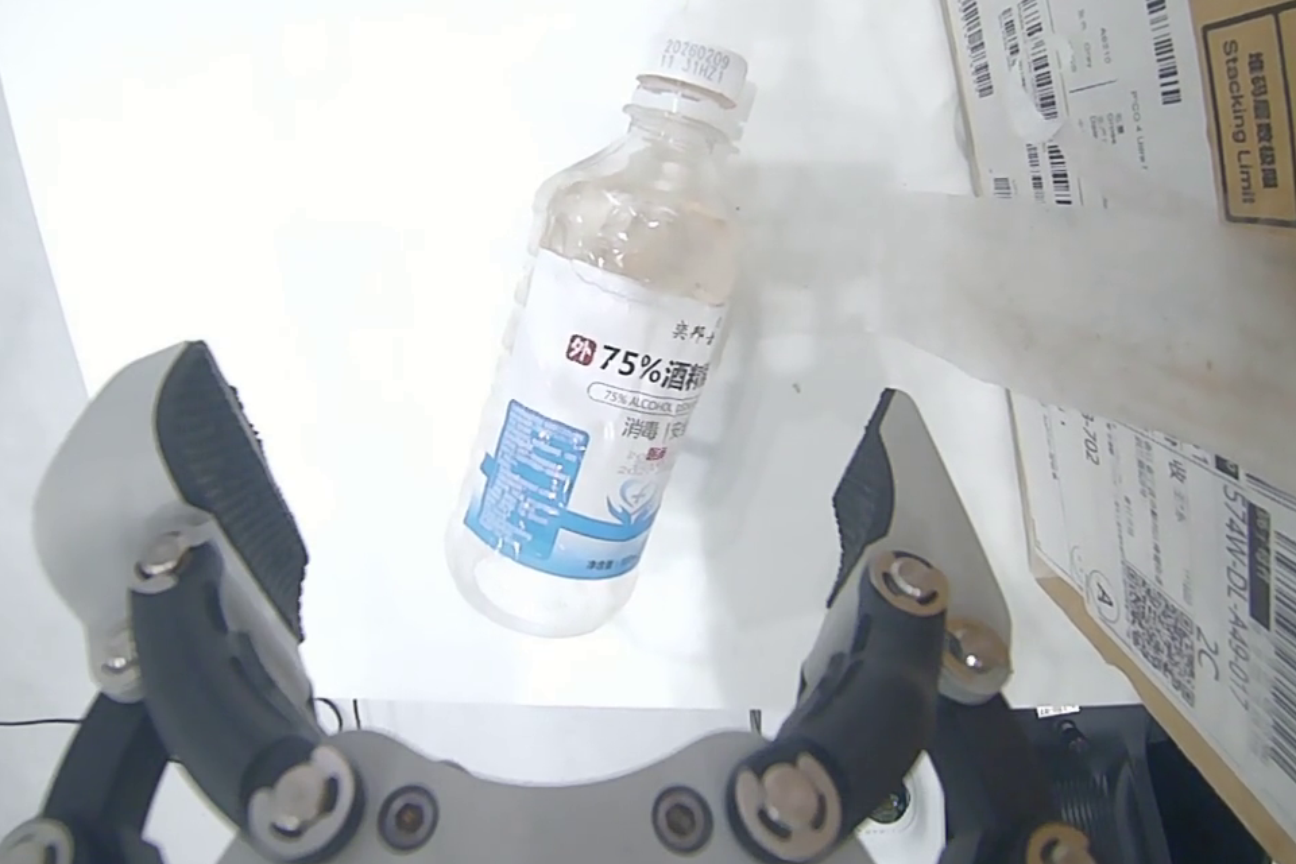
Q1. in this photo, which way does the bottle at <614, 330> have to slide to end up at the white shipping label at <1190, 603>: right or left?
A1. right

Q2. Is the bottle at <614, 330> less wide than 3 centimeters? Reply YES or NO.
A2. NO

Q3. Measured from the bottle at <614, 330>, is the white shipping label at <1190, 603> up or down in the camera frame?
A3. down

